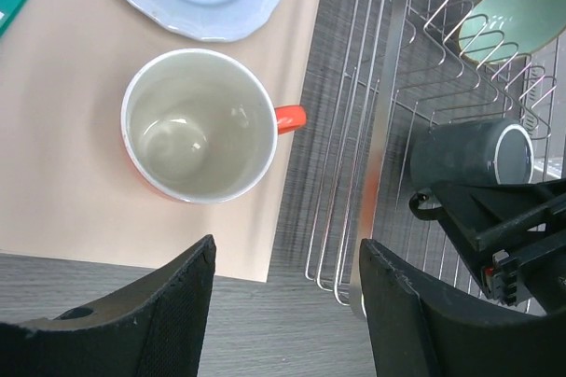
(1) Which way would a fan aimed from the light blue cup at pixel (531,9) at the orange handled mug at pixel (201,124) push the air, right or left as seen by the camera?
Solution: left
(2) Sweeping right in the camera image, does the gripper travel away from or toward the light blue cup?
Solution: toward
(3) In this photo, which edge of the dark grey mug at pixel (479,152) faces toward the orange handled mug at pixel (201,124): right or left?
Solution: left
